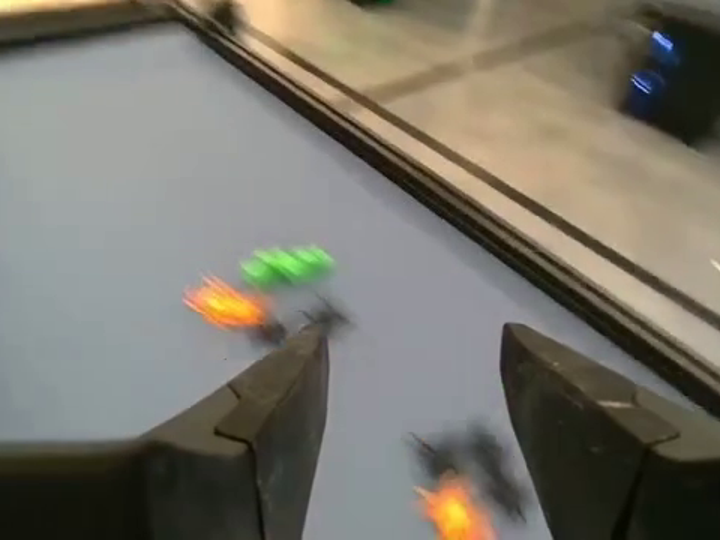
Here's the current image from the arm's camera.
Q1. How many millimeters is the orange scrap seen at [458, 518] from the camera along each axis? The axes are x right, y up, z backward; give signed x, y, z.
A1. (43, -120, -232)

Q2. where is the orange spider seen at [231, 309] relative to the camera? answer as x, y, z in millimeters, using x right, y up, z backward.
A2. (-85, -26, -301)

